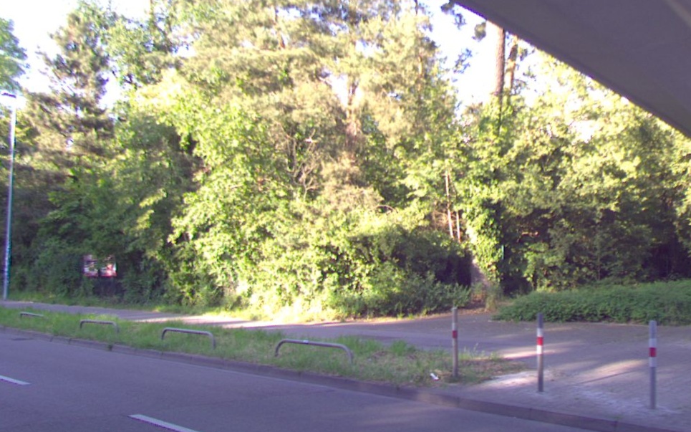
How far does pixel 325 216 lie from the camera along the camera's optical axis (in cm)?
1979

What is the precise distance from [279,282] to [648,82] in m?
11.6

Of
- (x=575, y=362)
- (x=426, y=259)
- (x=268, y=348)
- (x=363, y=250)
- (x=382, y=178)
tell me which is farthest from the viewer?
(x=382, y=178)

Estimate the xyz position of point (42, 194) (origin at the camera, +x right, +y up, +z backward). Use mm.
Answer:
(-14964, 998, -37482)

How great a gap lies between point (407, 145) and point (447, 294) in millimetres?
4744

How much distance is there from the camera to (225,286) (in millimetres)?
22488

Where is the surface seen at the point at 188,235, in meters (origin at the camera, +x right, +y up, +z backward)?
(-4.95, -0.62, -23.47)

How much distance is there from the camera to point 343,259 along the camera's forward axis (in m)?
19.9

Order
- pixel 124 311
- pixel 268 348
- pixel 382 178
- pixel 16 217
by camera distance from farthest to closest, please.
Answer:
pixel 16 217, pixel 124 311, pixel 382 178, pixel 268 348

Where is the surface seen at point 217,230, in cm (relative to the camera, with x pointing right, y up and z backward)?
(-352, -39, -2039)

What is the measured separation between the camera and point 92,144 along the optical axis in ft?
107

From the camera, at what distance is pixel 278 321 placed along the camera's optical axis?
19.4 meters

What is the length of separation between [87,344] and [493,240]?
1130cm

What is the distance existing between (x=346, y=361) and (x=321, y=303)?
7854mm

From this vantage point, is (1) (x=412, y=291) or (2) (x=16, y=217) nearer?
(1) (x=412, y=291)

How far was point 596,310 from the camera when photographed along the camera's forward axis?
16.5 metres

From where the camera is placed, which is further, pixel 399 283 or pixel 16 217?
pixel 16 217

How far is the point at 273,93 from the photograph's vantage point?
20.8m

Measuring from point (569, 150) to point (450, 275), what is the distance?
5299 millimetres

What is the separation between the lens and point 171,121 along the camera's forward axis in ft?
69.9

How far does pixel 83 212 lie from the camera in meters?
31.0

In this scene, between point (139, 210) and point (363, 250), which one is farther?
point (139, 210)

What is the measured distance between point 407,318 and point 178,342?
276 inches
